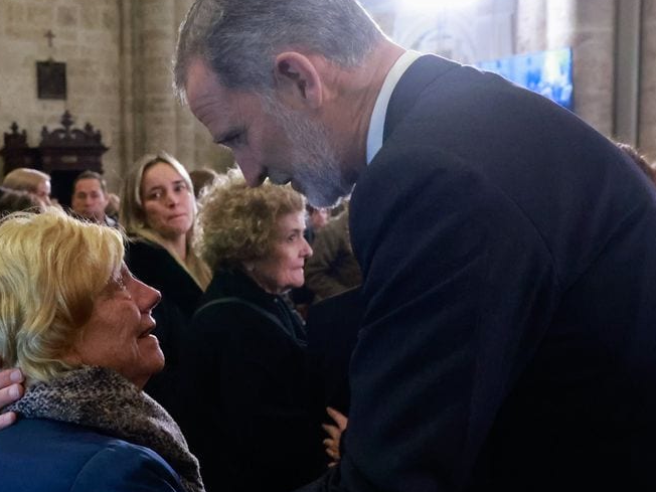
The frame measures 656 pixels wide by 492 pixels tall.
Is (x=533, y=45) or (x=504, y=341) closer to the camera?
(x=504, y=341)

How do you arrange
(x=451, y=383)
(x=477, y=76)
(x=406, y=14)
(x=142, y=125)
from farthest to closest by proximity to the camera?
(x=406, y=14), (x=142, y=125), (x=477, y=76), (x=451, y=383)

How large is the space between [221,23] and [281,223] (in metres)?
1.95

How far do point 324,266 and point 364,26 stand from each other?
12.3ft

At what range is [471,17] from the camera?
23950 millimetres

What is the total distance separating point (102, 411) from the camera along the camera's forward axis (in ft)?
5.61

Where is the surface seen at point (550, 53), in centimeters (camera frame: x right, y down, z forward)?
(212, -182, 950)

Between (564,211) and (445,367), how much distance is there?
11.4 inches

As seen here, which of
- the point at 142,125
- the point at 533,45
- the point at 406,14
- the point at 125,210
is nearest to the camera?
the point at 125,210

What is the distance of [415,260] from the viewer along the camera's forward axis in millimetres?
1367

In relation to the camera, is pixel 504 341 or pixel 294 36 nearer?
pixel 504 341

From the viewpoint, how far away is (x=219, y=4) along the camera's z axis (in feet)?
5.51

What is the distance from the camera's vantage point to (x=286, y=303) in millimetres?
3697

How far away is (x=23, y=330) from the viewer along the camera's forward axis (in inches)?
71.3

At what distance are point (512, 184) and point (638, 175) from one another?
11.6 inches

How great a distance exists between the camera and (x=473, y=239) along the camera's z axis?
135 cm

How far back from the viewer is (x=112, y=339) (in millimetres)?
1906

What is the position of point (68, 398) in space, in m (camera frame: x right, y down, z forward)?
(-0.45, 0.27, 1.71)

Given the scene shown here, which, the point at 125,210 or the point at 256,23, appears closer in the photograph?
the point at 256,23

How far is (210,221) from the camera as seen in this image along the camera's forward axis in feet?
11.8

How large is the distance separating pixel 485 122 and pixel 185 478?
0.86 m

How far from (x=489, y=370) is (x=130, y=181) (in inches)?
145

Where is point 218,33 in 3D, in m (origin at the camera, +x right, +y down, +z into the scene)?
(-0.18, -0.36, 1.68)
